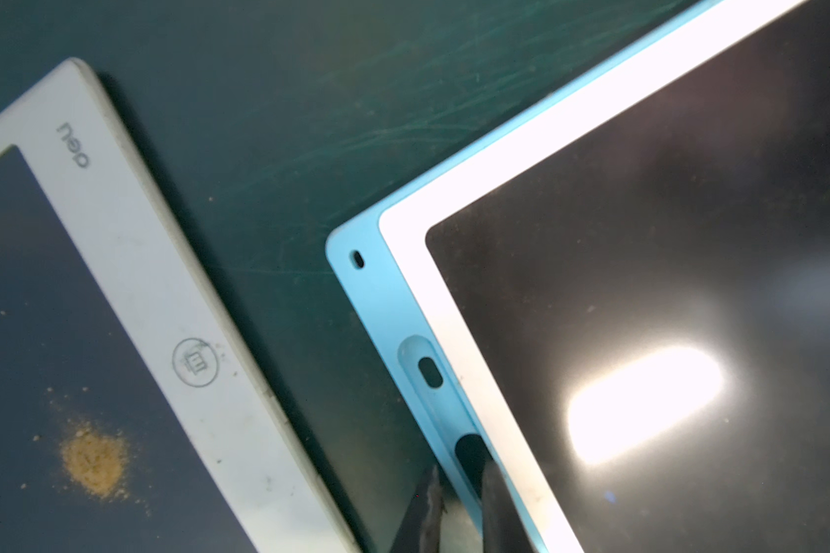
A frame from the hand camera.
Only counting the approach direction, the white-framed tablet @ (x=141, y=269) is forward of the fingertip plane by 2.1 cm.
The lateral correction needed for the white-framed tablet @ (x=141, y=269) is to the left.
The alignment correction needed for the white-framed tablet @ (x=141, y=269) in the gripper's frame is 8.8 cm to the left and 5.0 cm up.
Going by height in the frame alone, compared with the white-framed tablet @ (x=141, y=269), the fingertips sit lower.
